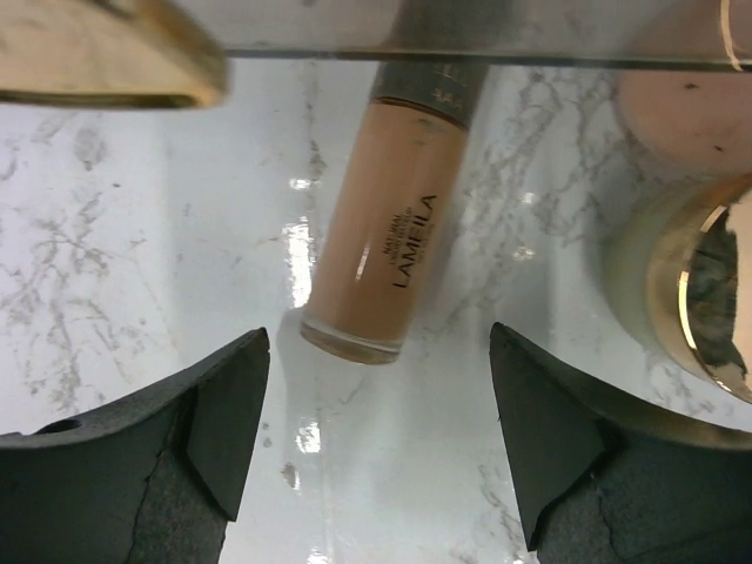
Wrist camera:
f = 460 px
The real-world width of the peach-tan tube is close to 29 millimetres.
End to end, the peach-tan tube spans about 87 millimetres.
The distance between the camera and the peach-tan tube comes out to 125 millimetres.
